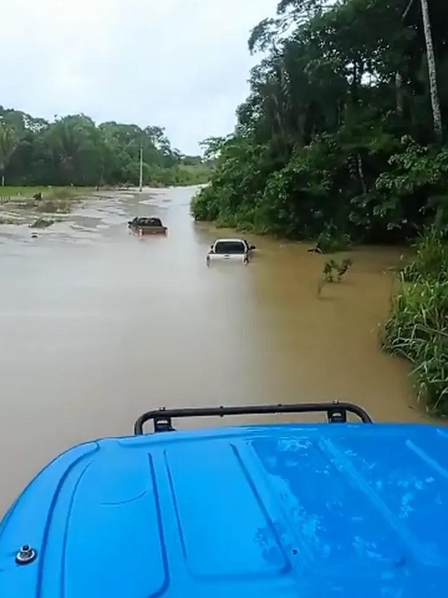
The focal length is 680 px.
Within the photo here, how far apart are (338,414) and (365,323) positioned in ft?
24.9

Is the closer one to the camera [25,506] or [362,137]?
[25,506]

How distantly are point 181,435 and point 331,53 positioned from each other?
64.6ft

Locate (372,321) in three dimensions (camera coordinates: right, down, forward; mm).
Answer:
(2209, 327, 10209)

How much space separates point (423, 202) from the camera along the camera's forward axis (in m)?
18.2

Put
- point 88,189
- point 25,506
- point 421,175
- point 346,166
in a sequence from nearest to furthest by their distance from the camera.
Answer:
1. point 25,506
2. point 421,175
3. point 346,166
4. point 88,189

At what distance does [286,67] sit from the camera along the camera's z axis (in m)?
21.9

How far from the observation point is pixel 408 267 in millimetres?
12187

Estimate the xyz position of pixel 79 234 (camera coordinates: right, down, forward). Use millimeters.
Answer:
(-5626, -2523, 26192)

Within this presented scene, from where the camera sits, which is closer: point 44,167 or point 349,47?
point 349,47

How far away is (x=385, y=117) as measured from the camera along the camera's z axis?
19.6 meters

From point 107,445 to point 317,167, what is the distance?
757 inches

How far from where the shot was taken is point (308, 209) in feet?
71.4

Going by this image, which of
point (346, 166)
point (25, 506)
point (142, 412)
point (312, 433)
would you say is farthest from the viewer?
point (346, 166)

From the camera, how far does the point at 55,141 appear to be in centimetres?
7053

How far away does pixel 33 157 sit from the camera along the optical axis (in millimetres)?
70734

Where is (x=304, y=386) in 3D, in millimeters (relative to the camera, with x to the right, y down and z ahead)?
(845, 916, 7209)

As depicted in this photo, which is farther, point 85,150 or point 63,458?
point 85,150

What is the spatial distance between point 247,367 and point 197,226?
24.5 metres

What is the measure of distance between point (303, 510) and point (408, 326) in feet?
22.6

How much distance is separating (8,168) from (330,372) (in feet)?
221

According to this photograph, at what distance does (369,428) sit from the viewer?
2330mm

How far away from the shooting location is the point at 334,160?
2039 cm
